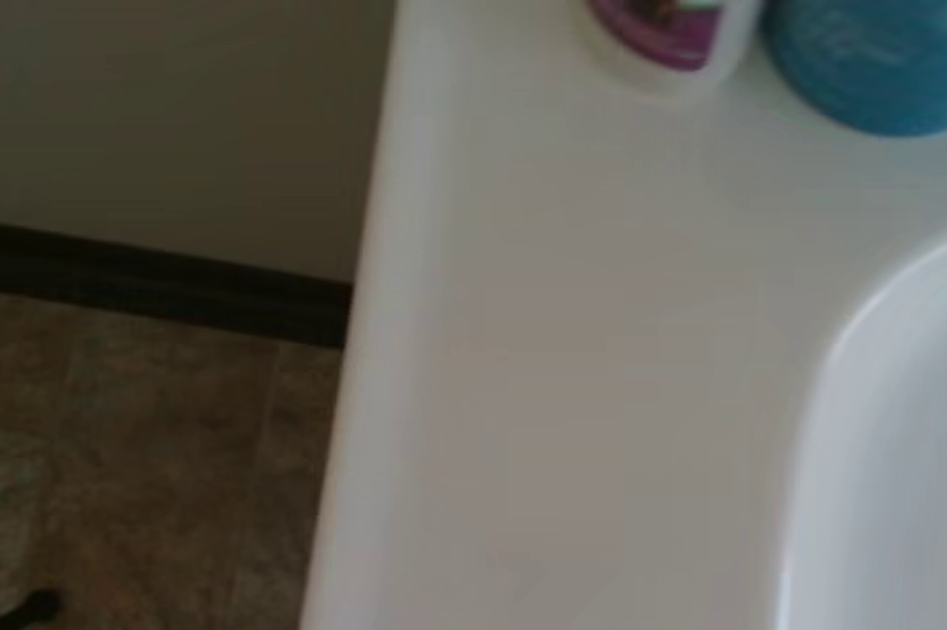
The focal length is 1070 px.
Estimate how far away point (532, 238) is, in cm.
24.7
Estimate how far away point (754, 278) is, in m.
0.25
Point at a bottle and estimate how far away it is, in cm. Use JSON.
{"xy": [670, 45], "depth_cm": 23.5}
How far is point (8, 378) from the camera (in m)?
1.06
